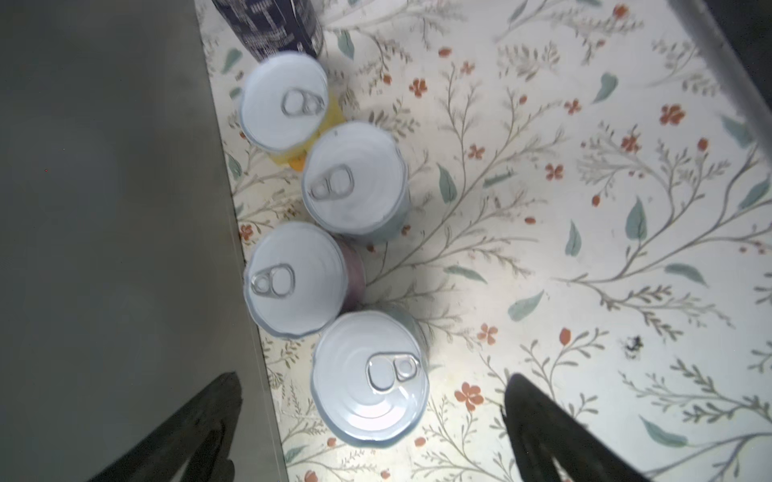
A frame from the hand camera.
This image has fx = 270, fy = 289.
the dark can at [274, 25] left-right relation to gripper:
Left.
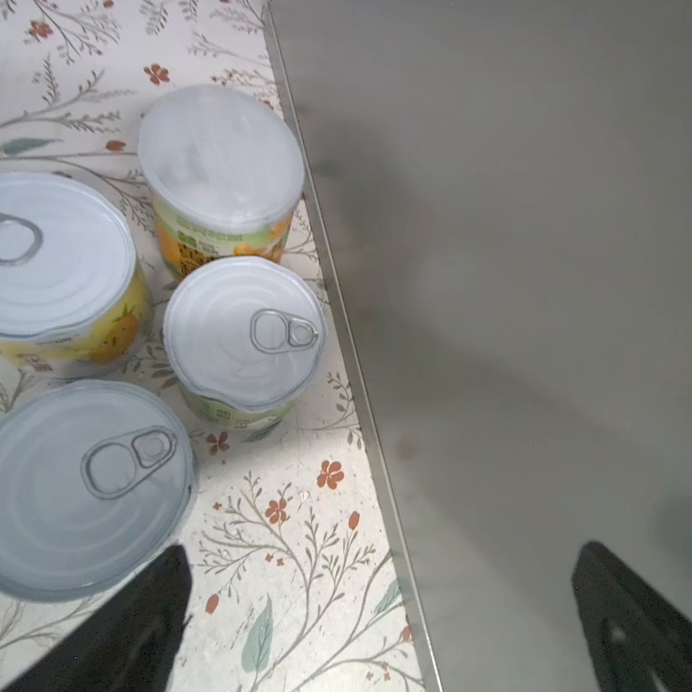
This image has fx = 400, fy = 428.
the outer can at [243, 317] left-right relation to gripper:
Left.
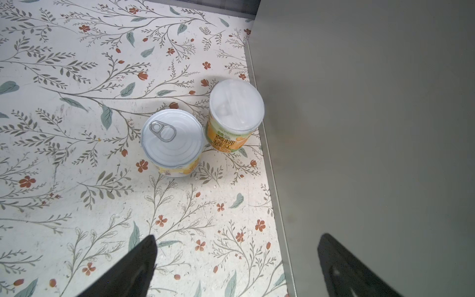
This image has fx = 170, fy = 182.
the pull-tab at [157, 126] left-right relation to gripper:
Left.
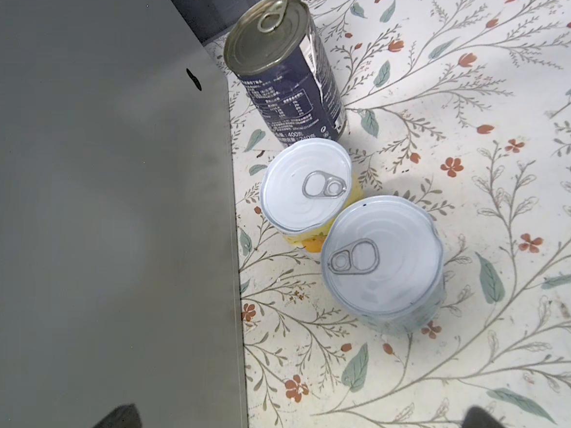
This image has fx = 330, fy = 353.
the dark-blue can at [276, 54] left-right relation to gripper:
Left.
